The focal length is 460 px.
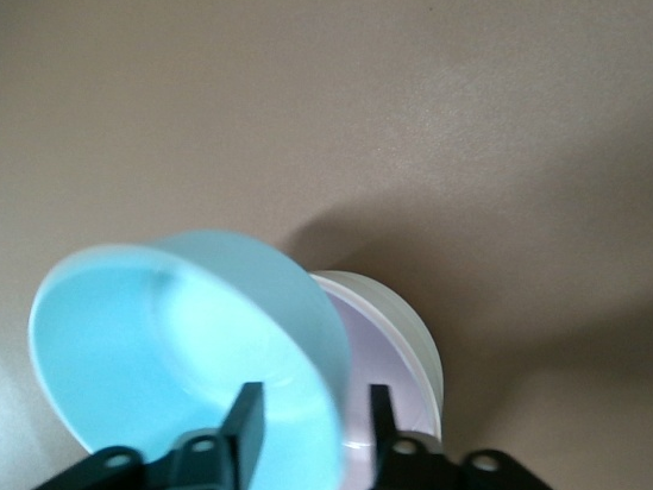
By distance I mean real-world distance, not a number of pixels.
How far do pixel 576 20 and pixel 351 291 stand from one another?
0.438 feet

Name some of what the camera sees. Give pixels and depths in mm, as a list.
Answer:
- white bowl [422,349]: 193 mm
- blue bowl [179,337]: 200 mm
- pink bowl [381,366]: 218 mm

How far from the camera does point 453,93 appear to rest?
190 millimetres

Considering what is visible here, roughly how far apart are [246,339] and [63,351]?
0.217 ft

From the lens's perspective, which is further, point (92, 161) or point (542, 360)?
point (92, 161)

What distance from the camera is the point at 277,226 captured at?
0.247 meters

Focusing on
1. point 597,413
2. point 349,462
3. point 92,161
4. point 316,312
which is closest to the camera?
point 316,312

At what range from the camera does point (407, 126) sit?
0.666 ft

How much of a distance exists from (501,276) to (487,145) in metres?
0.056

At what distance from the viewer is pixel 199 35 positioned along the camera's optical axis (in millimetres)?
249

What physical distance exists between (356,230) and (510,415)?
0.364 feet

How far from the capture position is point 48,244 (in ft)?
1.164

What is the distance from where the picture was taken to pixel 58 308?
0.538 ft

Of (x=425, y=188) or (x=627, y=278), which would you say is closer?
(x=627, y=278)

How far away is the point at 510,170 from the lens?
0.185m

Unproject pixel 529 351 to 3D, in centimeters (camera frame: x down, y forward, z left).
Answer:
(4.6, 19.4, -8.8)

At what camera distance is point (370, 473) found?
0.230 metres

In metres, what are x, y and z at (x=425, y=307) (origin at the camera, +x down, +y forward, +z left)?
(0.029, 0.215, -0.047)
